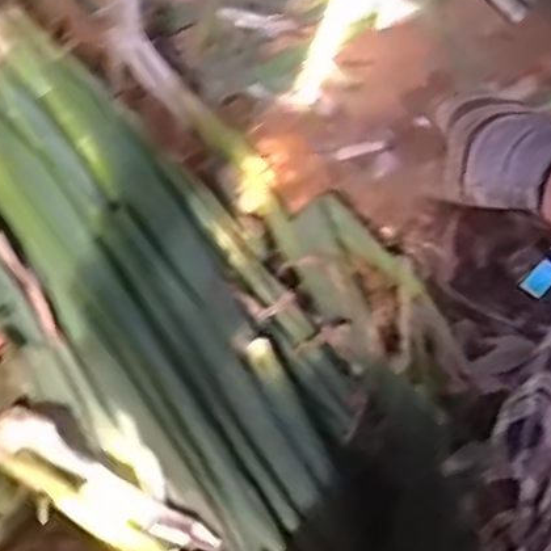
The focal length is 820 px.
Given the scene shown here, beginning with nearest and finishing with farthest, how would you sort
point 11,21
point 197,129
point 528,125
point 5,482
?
1. point 528,125
2. point 5,482
3. point 11,21
4. point 197,129

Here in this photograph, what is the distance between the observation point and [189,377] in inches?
28.46

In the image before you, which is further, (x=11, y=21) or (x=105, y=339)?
(x=11, y=21)

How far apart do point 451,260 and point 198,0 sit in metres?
0.685

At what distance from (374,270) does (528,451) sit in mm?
452

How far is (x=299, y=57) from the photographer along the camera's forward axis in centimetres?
148.6

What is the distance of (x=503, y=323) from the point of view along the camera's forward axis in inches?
44.17

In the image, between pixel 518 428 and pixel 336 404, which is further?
pixel 336 404

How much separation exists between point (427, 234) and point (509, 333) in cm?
19.1

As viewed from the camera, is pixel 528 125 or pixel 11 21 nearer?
pixel 528 125

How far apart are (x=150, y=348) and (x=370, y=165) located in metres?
0.651

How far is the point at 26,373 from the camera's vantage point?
682mm

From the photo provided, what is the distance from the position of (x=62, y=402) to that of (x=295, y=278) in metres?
0.341

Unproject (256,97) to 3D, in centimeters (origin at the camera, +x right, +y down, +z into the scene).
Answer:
(-3.3, -30.3, 139.2)

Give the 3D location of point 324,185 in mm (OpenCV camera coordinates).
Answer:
(66, -121, 1110)

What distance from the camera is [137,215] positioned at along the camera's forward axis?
0.747 m

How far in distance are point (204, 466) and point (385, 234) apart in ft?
1.979

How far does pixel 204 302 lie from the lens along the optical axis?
75.2 centimetres

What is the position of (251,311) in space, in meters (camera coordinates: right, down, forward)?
(-0.024, 0.035, 0.796)

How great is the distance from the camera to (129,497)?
68.8 centimetres

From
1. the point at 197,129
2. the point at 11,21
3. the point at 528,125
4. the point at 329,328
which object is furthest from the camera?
the point at 197,129

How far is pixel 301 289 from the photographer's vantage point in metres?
0.948

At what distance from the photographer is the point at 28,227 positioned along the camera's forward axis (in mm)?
725
